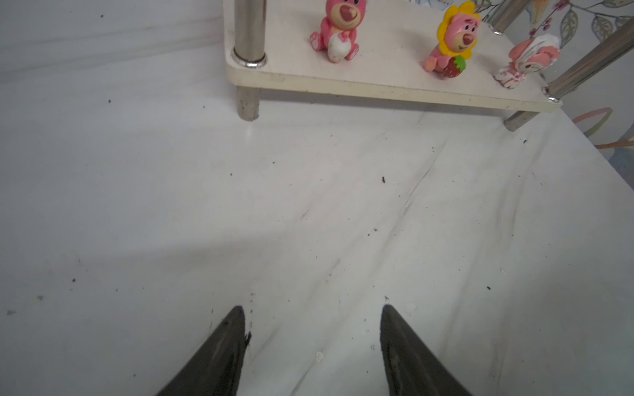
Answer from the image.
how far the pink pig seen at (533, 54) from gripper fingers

Something like 15.4 in.

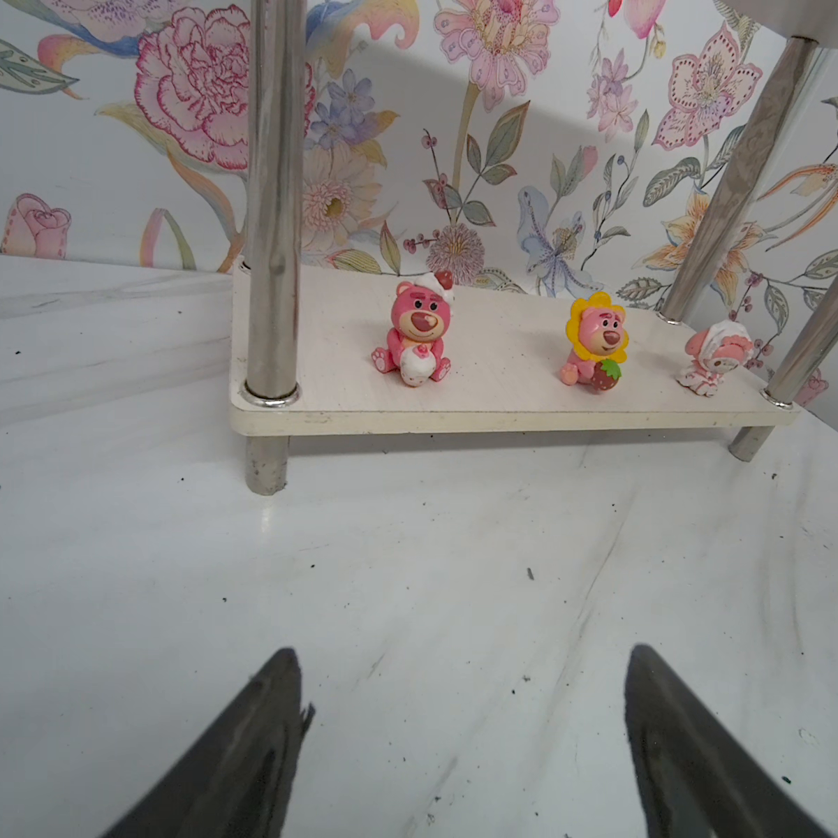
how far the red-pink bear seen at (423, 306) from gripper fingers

Something like 8.6 in.

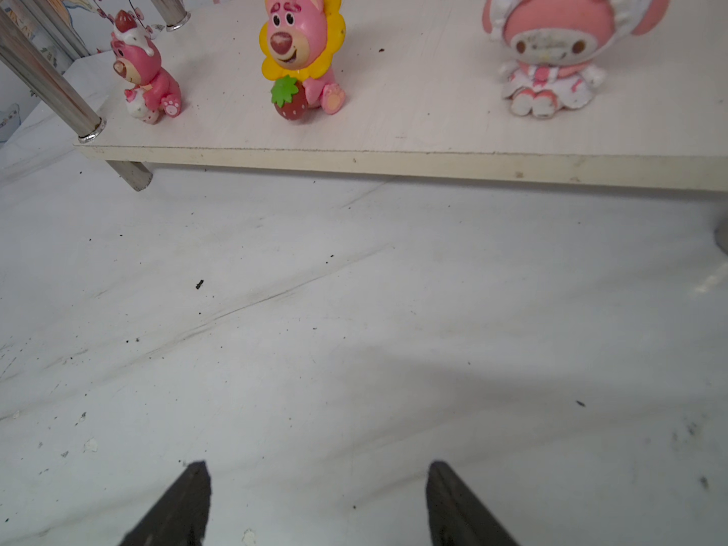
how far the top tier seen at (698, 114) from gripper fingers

Something like 7.5 in.

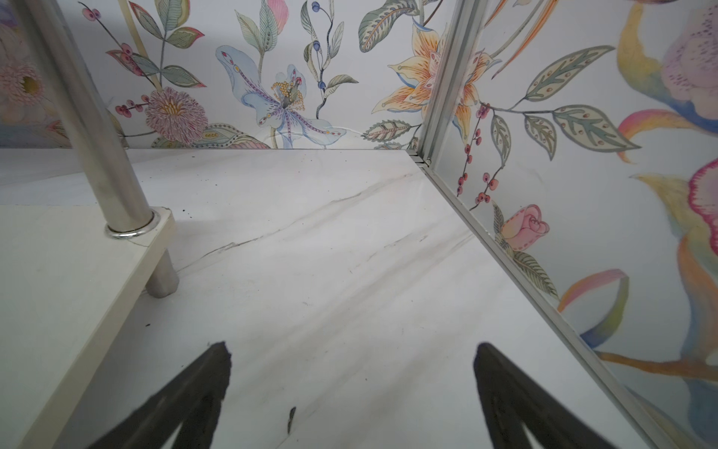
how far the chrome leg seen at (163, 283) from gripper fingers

Something like 7.2 in.

